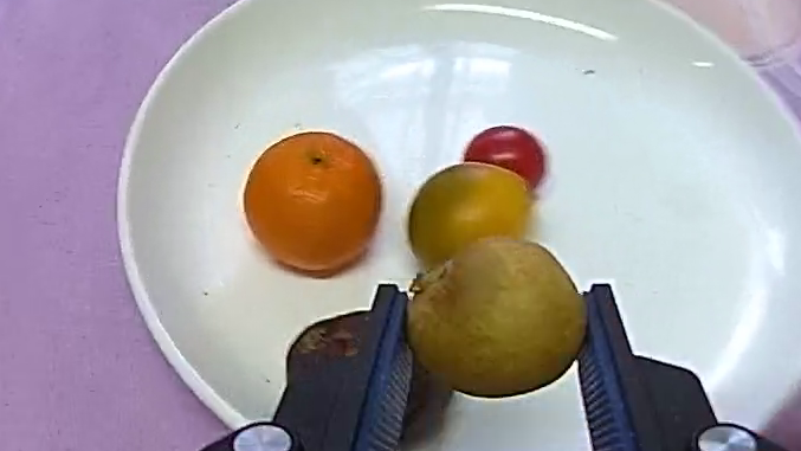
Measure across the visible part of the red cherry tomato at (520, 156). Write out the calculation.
True span ≈ 2.9 cm
Edge pixels: (474, 136), (547, 168)
Span in pixels = √((547 − 474)² + (168 − 136)²) = 80 px
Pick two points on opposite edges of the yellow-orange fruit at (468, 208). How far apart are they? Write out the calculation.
True span ≈ 4.1 cm
Edge pixels: (407, 229), (528, 188)
Span in pixels = √((528 − 407)² + (229 − 188)²) = 128 px
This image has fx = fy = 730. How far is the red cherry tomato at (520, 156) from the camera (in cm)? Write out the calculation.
Depth = focal length × true span / span in pixels = 730 × 2.9 / 80 = 26.5 cm
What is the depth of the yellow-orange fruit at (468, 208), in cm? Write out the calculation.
Depth = focal length × true span / span in pixels = 730 × 4.1 / 128 = 23.4 cm
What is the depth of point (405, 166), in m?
0.280
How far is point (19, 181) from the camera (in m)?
0.244
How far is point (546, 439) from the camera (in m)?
0.208
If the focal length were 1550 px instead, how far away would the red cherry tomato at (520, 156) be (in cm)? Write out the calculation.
Depth = focal length × true span / span in pixels = 1550 × 2.9 / 80 = 56.2 cm
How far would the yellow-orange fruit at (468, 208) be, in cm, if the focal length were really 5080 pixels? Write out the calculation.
Depth = focal length × true span / span in pixels = 5080 × 4.1 / 128 = 162.7 cm
